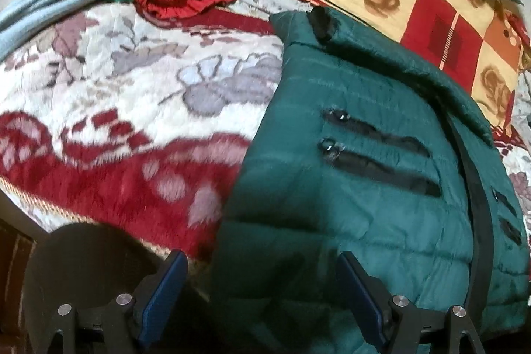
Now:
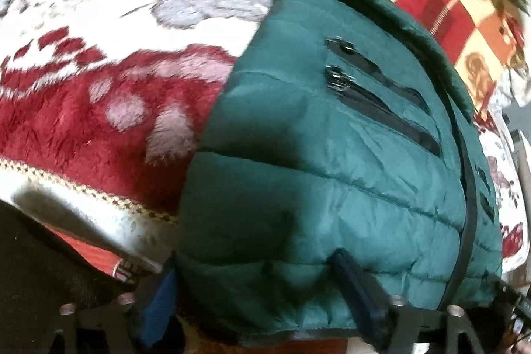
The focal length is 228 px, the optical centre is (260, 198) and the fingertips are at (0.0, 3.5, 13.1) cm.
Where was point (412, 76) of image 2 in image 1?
[413, 122]
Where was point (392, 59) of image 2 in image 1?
[391, 110]
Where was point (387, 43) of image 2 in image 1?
[387, 94]
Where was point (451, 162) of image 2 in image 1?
[453, 198]
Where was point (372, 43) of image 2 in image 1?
[370, 100]
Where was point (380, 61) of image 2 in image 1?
[377, 117]
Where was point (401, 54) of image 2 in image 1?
[402, 101]
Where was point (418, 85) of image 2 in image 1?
[418, 130]
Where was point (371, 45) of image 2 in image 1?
[368, 102]
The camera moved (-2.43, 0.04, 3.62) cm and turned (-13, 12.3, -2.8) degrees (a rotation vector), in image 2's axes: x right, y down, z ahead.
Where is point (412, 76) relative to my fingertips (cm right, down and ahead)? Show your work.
Same point in image 1: (413, 122)
Lens distortion: too large to triangulate
Depth ≈ 15.7 cm
Right of the camera ≈ 14.4 cm
Down from the camera ≈ -11.5 cm
Offset = (right, down, depth) - fingertips = (14.4, -11.5, 15.7) - (0.0, 3.5, 13.1) = (14.4, -15.0, 2.6) cm
Between the fingers? no
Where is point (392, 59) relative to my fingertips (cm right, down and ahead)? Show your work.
Same point in image 1: (391, 110)
Lens distortion: too large to triangulate
Depth ≈ 15.0 cm
Right of the camera ≈ 11.8 cm
Down from the camera ≈ -12.4 cm
Offset = (right, down, depth) - fingertips = (11.8, -12.4, 15.0) - (0.0, 3.5, 13.1) = (11.8, -15.9, 1.9) cm
Between the fingers? no
